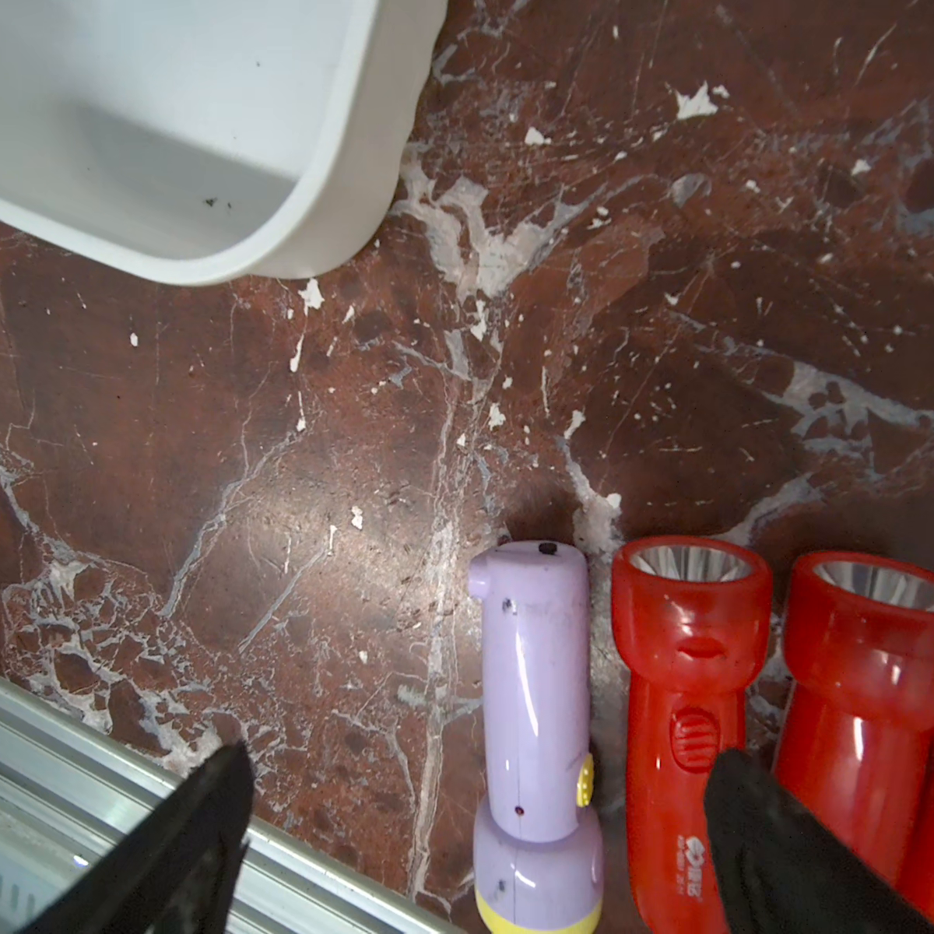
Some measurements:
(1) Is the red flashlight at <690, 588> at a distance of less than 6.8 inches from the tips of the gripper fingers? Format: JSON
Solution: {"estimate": true}
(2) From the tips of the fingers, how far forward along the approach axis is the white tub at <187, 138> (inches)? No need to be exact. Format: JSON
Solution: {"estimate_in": 7}
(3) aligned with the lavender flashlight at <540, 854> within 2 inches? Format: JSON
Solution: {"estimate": false}
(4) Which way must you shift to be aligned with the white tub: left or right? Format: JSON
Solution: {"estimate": "left"}
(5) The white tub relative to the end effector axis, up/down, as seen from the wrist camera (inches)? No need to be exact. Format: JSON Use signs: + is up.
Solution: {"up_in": 4}
